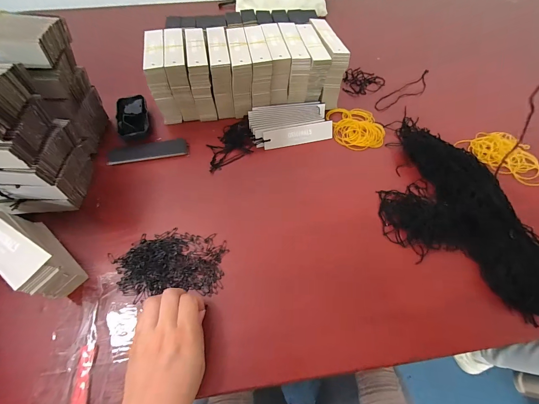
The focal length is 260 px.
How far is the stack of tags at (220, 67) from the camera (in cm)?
49.5
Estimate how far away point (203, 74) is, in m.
0.477
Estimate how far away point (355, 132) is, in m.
0.482
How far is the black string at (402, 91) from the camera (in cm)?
56.3
